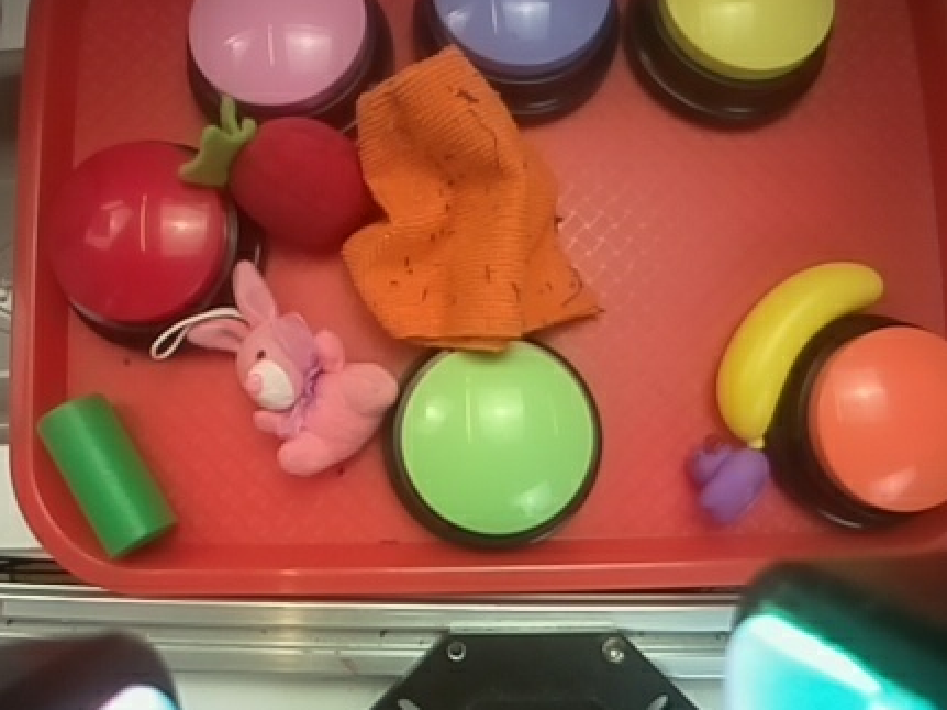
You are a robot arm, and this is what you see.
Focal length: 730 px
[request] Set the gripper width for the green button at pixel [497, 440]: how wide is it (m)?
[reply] That'd be about 0.079 metres.
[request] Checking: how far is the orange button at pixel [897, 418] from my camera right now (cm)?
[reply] The orange button at pixel [897, 418] sits about 25.9 centimetres away.
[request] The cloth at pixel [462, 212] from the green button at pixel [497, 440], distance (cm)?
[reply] About 8.1 centimetres.
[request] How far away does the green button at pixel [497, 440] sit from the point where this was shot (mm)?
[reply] Estimated at 261 millimetres.
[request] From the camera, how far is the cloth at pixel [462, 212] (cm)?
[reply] I'd say 25.4 centimetres.
